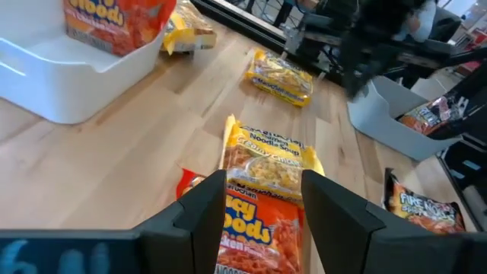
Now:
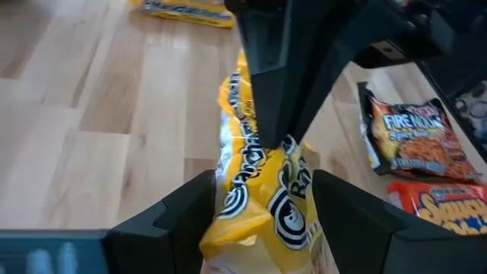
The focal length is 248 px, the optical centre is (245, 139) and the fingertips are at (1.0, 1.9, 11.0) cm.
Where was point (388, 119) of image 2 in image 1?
[403, 196]
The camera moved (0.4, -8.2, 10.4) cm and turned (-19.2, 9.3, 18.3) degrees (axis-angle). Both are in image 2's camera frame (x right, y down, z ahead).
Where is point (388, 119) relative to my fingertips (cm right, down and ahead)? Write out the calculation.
Same point in image 1: (403, 196)
Lens distortion: small
With the camera's turn undone = (403, 196) rotated by (19.2, -9.3, -18.3) degrees = (349, 69)
Shift in y = 69 - 119 = -50 px
Pixels from centre = 69 - 139 = -70 px
Depth = (focal length * move down - pixels from centre * move ahead) / shift = (248 * (-8.2) - (-70) * 10.4) / (-50) = (-2033.6 - (-728)) / (-50) = -1305.6 / (-50) = 26.1 cm
Right of the camera ~ 15.3 cm
Down from the camera ~ -2.0 cm
Offset = (right, down, depth) - fingertips = (15.3, -2.0, 26.1) - (1.0, 1.9, 11.0) = (14.3, -3.9, 15.1) cm
Between the fingers? no
